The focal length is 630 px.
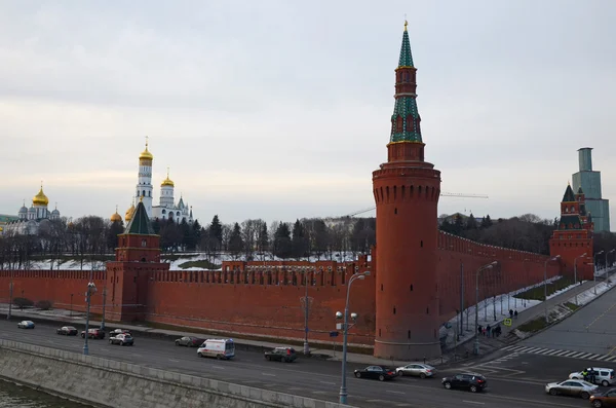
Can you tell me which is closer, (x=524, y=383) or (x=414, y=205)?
(x=524, y=383)

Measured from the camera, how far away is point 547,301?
77812 mm

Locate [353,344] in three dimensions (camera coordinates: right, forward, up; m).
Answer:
(3.67, 50.34, -11.28)

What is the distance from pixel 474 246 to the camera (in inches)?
2872

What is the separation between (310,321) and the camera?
5422cm

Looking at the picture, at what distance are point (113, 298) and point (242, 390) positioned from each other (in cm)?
4866

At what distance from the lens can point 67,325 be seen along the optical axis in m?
67.8

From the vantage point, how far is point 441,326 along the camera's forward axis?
54688 millimetres

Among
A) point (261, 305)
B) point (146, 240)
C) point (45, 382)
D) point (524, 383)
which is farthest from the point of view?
point (146, 240)

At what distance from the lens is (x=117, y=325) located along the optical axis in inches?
2719

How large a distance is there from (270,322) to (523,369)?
77.8ft

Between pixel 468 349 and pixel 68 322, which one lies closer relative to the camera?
pixel 468 349

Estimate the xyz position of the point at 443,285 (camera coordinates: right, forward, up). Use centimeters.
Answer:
(1224, 5688, -735)

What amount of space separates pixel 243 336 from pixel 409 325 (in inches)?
763

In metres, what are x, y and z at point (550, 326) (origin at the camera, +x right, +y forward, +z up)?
(24.29, 62.78, -12.22)

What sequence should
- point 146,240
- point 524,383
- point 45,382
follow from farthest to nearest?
point 146,240 > point 45,382 > point 524,383

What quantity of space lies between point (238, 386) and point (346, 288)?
78.4ft

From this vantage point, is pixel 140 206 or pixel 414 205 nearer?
pixel 414 205

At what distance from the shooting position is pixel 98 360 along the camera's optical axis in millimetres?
39688

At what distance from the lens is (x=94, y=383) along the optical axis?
39.7m

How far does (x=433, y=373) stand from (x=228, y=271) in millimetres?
29534

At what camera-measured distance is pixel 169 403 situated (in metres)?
33.2

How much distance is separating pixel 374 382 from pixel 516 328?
93.5 ft
